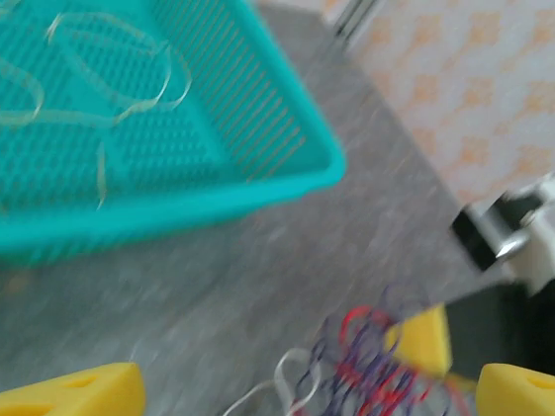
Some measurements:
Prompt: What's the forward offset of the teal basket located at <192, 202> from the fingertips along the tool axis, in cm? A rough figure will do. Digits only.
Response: 13

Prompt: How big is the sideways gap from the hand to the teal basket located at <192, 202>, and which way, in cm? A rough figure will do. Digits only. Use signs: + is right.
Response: -6

